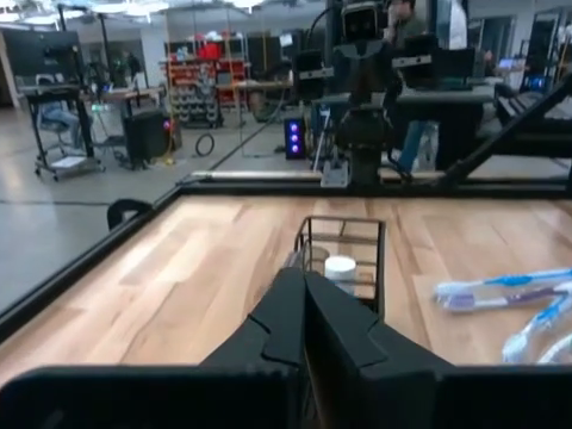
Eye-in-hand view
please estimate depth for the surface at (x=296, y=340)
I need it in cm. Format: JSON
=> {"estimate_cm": 6.7}
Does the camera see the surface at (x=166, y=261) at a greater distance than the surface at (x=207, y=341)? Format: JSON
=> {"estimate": true}
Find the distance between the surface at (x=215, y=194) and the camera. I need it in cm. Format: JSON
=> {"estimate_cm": 83.1}
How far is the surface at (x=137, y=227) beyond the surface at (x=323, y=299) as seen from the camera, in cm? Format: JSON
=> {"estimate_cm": 57.1}
